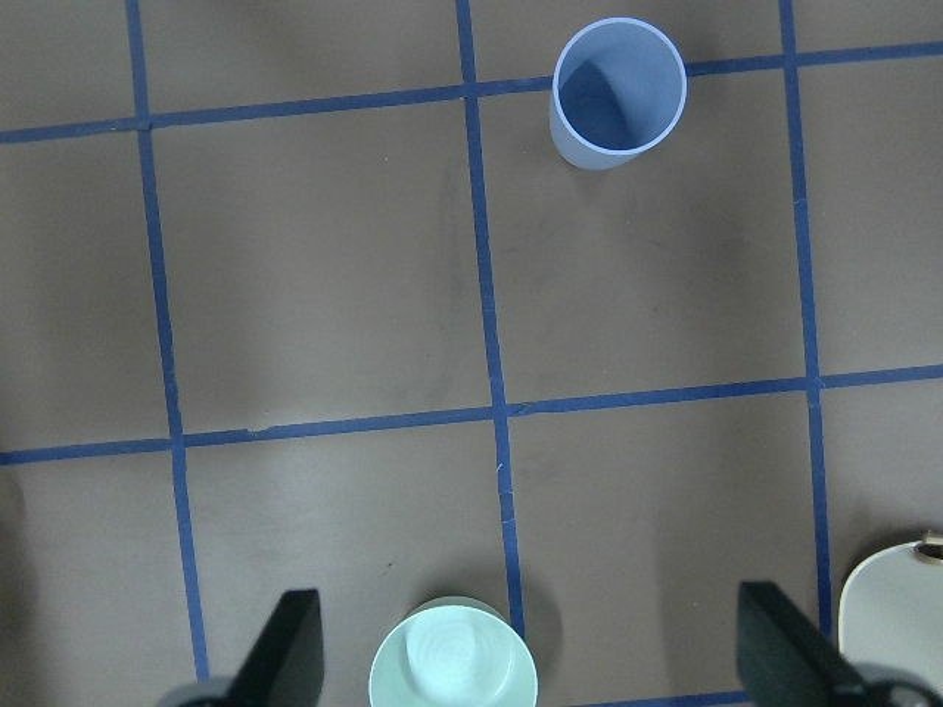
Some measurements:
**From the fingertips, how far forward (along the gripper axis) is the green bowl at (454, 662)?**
13.5 inches.

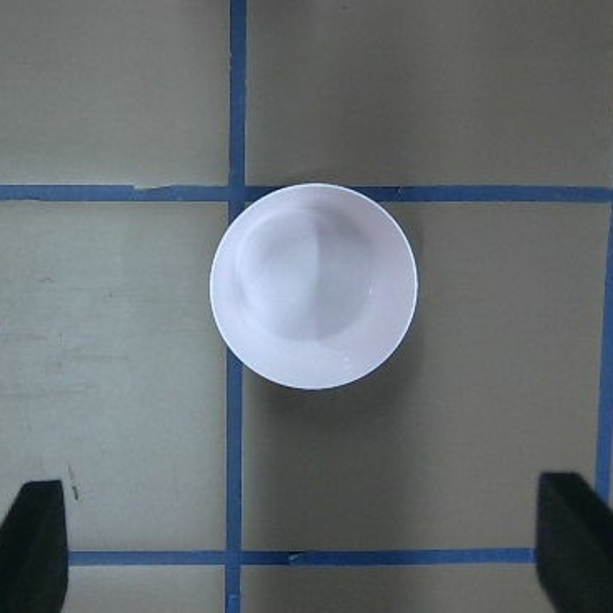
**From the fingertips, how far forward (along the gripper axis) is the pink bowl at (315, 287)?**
12.7 inches.

